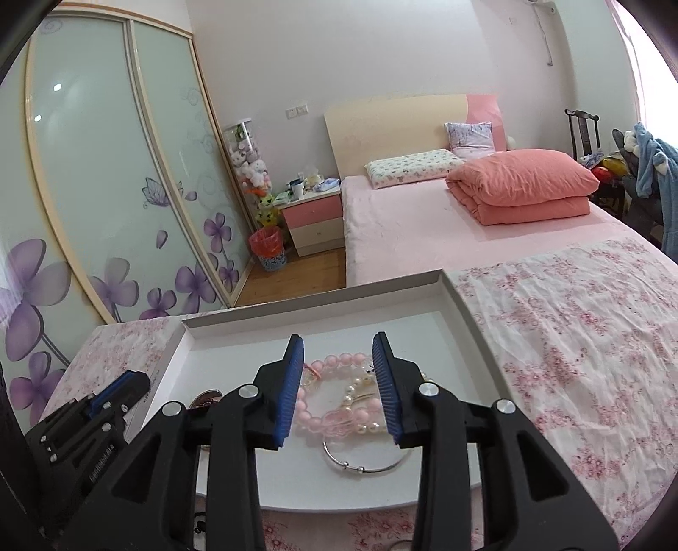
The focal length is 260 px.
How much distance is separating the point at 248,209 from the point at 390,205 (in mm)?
1390

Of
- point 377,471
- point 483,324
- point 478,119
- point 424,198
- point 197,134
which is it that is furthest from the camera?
point 478,119

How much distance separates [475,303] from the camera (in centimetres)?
24.8

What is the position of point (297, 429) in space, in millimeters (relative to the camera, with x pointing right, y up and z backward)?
(-33, -124, -182)

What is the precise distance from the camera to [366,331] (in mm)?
255

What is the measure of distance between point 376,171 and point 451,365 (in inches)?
64.03

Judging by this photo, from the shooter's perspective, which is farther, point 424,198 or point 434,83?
point 434,83

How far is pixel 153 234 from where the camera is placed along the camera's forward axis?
43.00 inches

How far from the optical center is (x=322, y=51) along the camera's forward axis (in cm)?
146.0

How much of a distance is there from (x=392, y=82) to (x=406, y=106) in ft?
0.769

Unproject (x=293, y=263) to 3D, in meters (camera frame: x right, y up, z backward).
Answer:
(-0.350, 0.089, -2.002)

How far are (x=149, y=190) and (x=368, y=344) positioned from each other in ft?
4.661

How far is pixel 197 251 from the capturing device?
1.442m

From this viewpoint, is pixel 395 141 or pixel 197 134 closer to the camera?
pixel 197 134

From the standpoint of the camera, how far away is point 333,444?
16.4 centimetres

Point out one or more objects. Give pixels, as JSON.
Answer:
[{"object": "pink bead bracelet", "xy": [339, 364]}]

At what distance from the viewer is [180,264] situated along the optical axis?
4.205ft

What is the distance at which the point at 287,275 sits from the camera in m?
1.876
